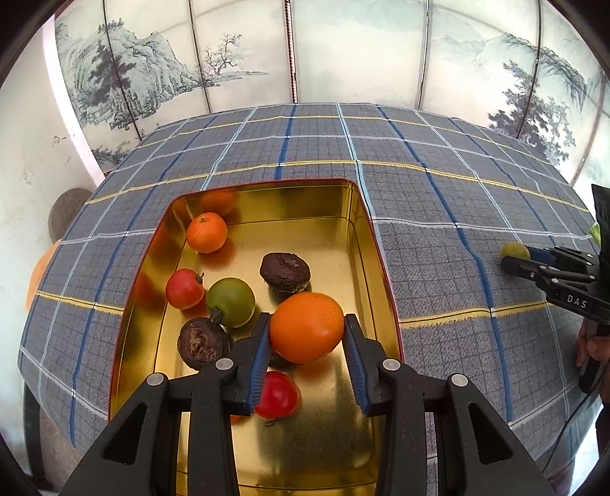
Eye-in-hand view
What does the orange at (305,326) measure across? Report lengths in centimeters. Digits only. -> 3.4
Looking at this photo, what's the depth of the orange at (305,326)? Report lengths in centimeters. Digits only. -> 9.8
